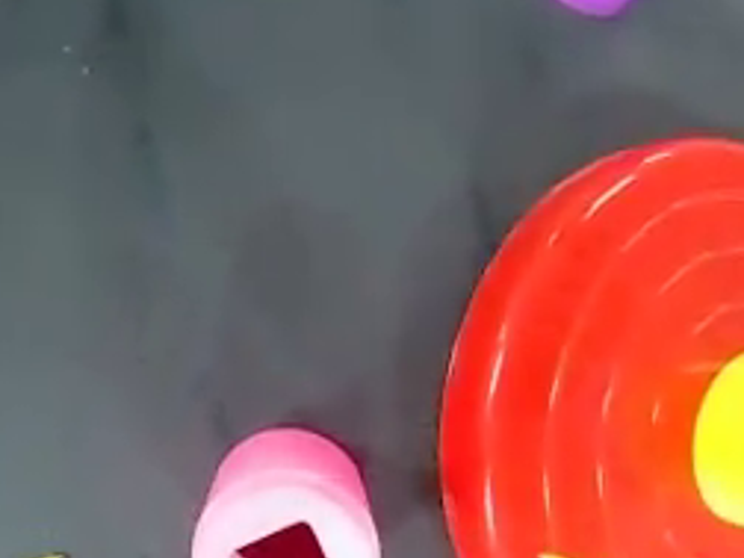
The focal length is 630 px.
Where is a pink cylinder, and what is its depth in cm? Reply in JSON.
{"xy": [284, 547], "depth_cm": 11.6}
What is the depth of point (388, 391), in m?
0.16
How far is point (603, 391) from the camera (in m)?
0.14
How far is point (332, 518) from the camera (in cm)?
10.9
